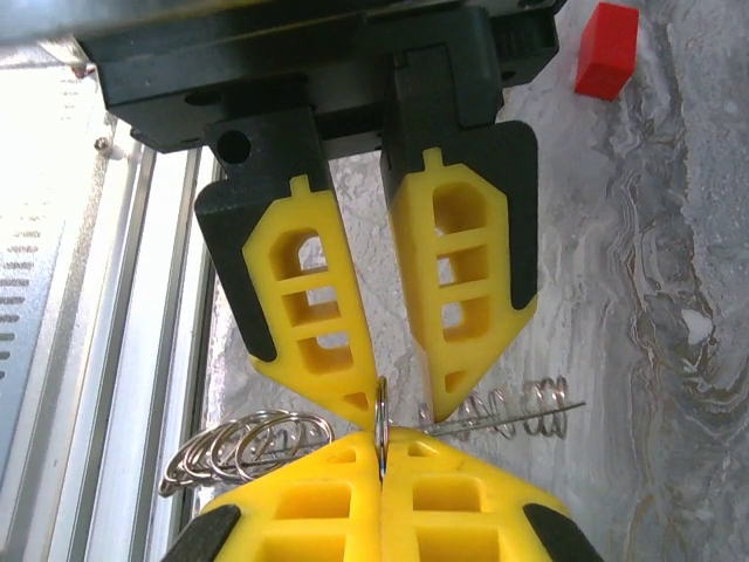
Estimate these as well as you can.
### Operator check: the red block @ x=610, y=35 left or right of TCP? Tell me briefly.
Right, judging by the image.

### Which direction, up or down in its own view, must the hand go to point right at the red block @ x=610, y=35? Tell me briefly.
In the picture, up.

### Advance the TCP 20 centimeters along its approach direction: would it remain short of the red block @ x=610, y=35? True or false?
True.

